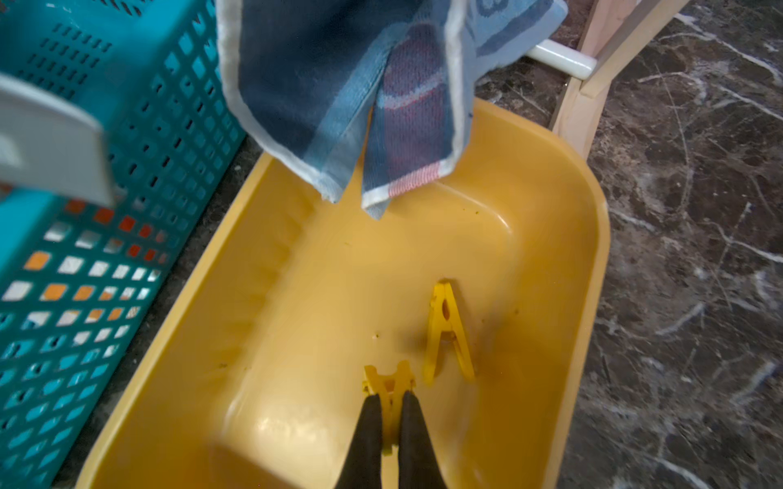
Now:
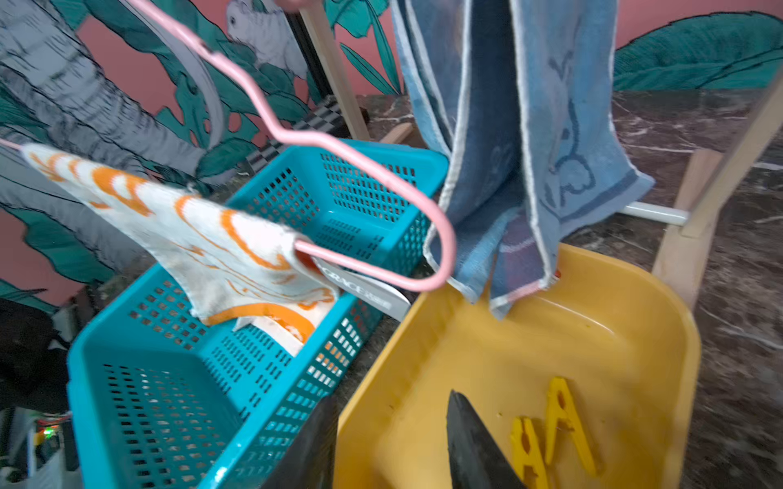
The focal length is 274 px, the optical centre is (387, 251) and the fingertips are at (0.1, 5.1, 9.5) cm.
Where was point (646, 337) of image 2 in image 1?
[547, 228]
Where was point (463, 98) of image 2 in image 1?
out of view
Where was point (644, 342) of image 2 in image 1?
[543, 234]
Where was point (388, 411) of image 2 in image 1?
[218, 372]
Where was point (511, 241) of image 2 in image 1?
[396, 88]
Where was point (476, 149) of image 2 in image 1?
out of view
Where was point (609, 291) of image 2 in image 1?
[513, 170]
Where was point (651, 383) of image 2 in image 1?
[544, 280]
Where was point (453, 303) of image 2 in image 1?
[308, 195]
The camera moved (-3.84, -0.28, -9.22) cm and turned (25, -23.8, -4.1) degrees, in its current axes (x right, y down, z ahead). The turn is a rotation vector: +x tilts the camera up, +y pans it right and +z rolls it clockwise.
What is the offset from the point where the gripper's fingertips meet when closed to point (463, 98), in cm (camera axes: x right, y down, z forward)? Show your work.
Same point in image 1: out of view, so can't triangulate
Depth ≈ 13.5 cm
Right of the camera ≈ 3.7 cm
Down from the camera ≈ -7.0 cm
From the fingertips = (right, down, depth) - fingertips = (3.7, -7.0, 13.5) - (0.1, 5.1, 9.5) = (3.6, -12.1, 4.0) cm
Would the fingertips close on that exact spot? no
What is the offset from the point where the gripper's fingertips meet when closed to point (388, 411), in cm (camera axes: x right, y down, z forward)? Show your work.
Same point in image 1: (218, 372)
Lens distortion: small
Corrected for the turn = (218, 372) rotated by (-25, 23.8, 4.1) degrees = (309, 506)
Shift in y = 506 - 411 = 95 px
Pixels from centre = 506 - 251 = 255 px
Depth = (focal length · move down - pixels from centre · move ahead) / shift = (274 · (-0.28) - 255 · (-9.22)) / 95 = (-76.72 - (-2351.1)) / 95 = 2274.38 / 95 = 23.9 cm
Right of the camera ≈ 0.1 cm
Down from the camera ≈ 13.0 cm
From the fingertips = (right, down, depth) - fingertips = (0.1, 13.0, 23.9) - (0.1, 5.1, 9.5) = (0.0, 7.9, 14.4) cm
Would the fingertips close on that exact spot? no
